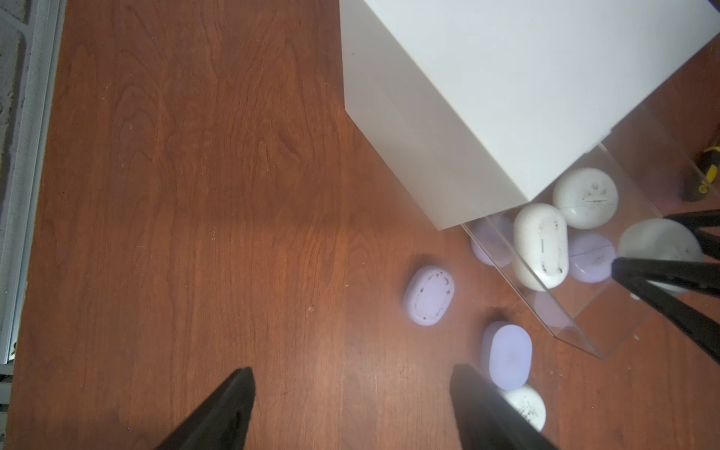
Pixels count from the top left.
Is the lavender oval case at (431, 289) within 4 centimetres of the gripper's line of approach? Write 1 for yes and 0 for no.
0
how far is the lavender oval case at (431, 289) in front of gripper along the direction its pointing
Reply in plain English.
Measured along the approach axis, the fingertips are short of the lavender oval case at (431, 289) by 13 centimetres.
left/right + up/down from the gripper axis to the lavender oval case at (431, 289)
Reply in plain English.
The in-plane displacement from the gripper axis to the lavender oval case at (431, 289) amounts to 7 centimetres right and 7 centimetres down.
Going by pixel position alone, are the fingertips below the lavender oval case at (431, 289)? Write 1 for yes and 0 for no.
1.
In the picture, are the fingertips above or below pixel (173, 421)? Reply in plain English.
The fingertips appear above pixel (173, 421) in the picture.
